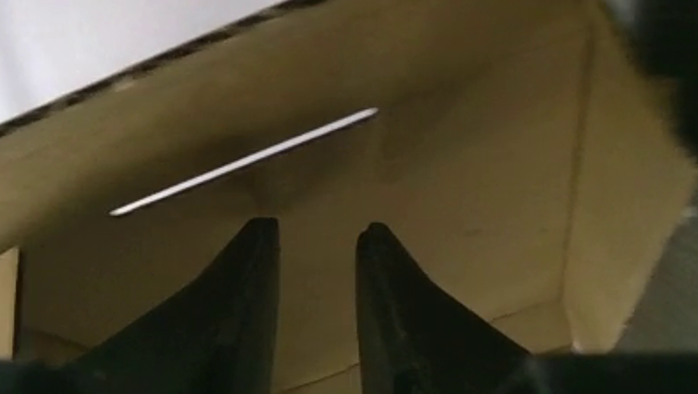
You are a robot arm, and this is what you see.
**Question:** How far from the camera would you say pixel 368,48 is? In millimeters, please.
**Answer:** Pixel 368,48 appears at a camera distance of 100 millimeters.

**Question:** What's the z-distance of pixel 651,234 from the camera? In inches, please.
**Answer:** The camera sees pixel 651,234 at a depth of 5.0 inches.

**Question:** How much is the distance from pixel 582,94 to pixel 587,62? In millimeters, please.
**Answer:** Taking depth into account, pixel 582,94 and pixel 587,62 are 7 millimeters apart.

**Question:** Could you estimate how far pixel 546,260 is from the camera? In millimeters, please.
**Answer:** The camera is separated from pixel 546,260 by 163 millimeters.

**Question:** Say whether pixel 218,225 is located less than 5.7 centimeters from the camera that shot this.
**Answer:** No

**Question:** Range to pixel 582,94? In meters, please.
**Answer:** From the viewpoint of this photo, pixel 582,94 is 0.124 meters away.

